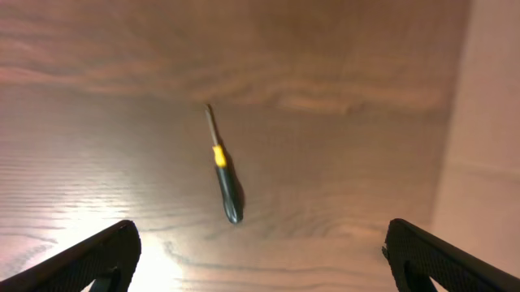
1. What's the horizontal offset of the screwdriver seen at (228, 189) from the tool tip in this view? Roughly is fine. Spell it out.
Four centimetres to the left.
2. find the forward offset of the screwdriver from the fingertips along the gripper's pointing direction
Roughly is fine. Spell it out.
Twenty centimetres.
